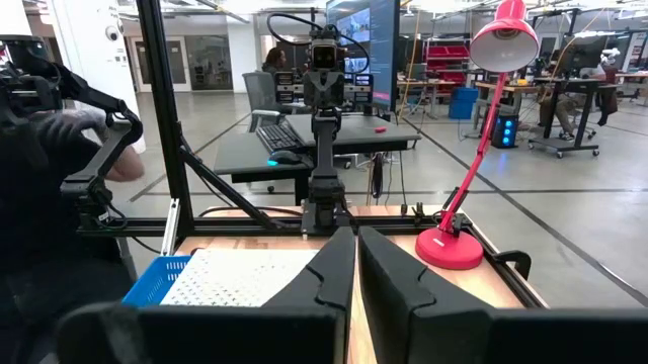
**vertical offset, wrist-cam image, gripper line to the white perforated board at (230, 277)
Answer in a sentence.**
Jog 0.235 m down.

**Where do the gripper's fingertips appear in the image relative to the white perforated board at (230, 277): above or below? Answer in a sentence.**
The gripper's fingertips appear above the white perforated board at (230, 277) in the image.

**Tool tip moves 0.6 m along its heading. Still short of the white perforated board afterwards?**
nope

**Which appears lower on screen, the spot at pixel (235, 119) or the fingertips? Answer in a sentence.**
In the photo, the fingertips appear lower than the spot at pixel (235, 119).

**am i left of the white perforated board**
nope

